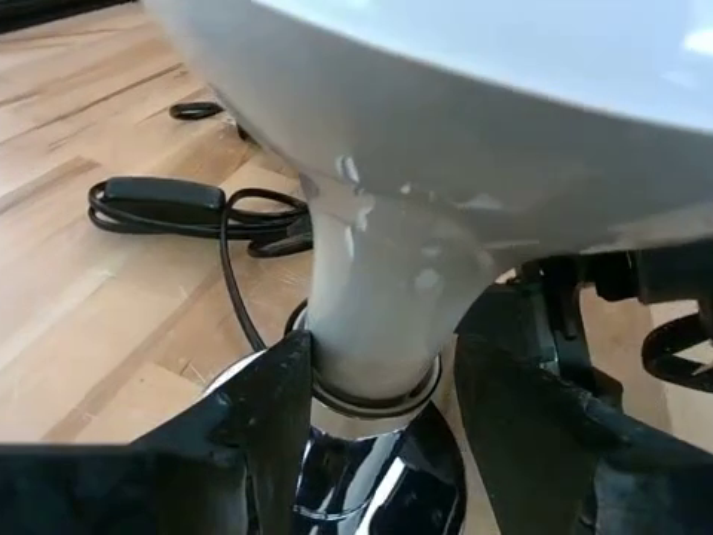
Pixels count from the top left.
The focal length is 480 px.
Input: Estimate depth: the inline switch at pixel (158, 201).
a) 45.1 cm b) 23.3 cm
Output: b)
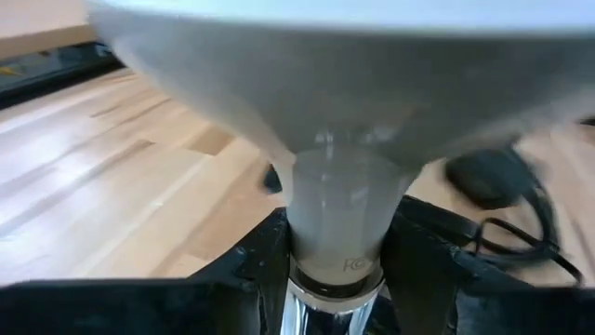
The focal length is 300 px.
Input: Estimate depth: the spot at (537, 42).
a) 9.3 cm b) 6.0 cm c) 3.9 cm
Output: c)
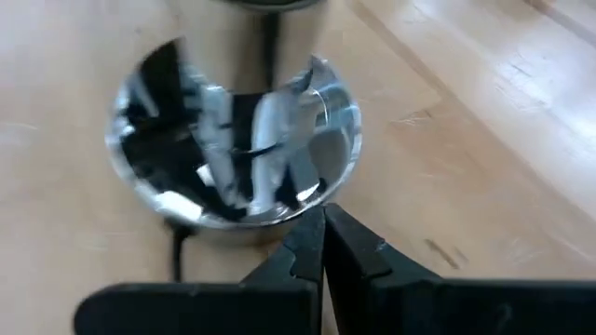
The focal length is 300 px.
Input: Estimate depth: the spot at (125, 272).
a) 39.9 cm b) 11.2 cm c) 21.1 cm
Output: b)
